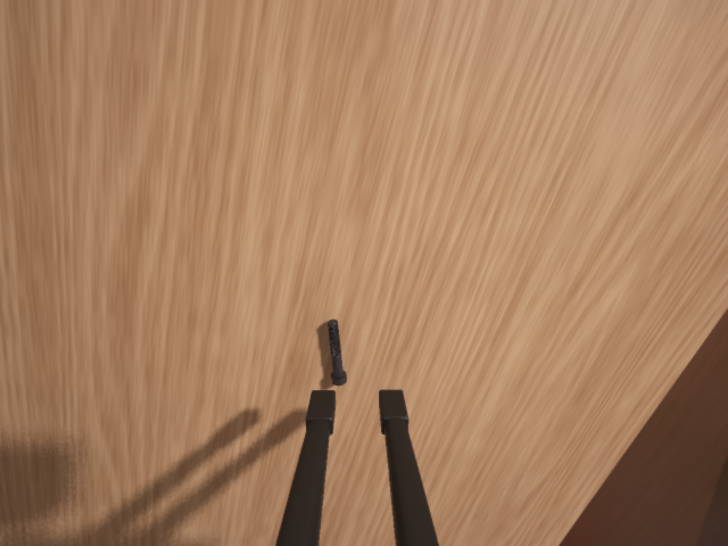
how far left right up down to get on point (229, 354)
Adjust 2.4 inches left and 0.0 inches up.

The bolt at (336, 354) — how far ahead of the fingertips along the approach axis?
About 1.2 inches, forward only.

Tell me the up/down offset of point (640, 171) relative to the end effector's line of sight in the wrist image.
Moving 3.3 inches up aligns it.

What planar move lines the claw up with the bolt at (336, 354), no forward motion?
Go 0.4 inches left and 0.1 inches up.

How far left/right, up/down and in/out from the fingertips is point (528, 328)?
3.4 inches right, 0.4 inches up and 1.6 inches forward to reach point (528, 328).

